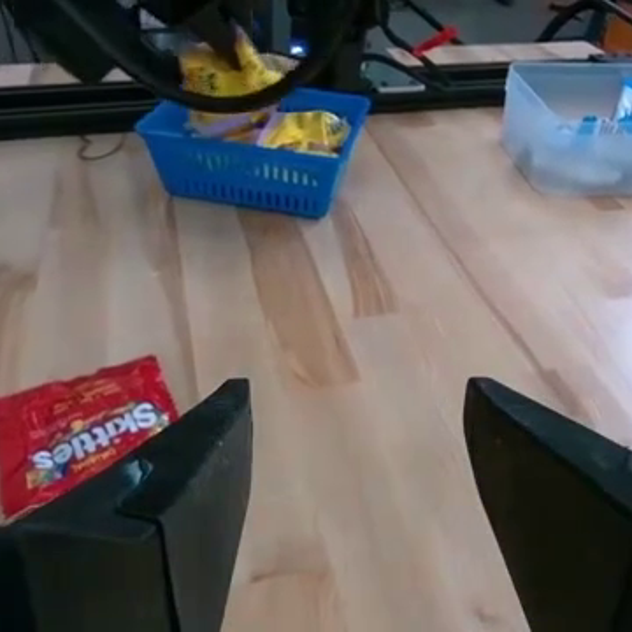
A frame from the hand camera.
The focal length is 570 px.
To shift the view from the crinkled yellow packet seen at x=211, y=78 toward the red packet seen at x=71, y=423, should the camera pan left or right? Left.
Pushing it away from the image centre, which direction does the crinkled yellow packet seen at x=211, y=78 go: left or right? Left.
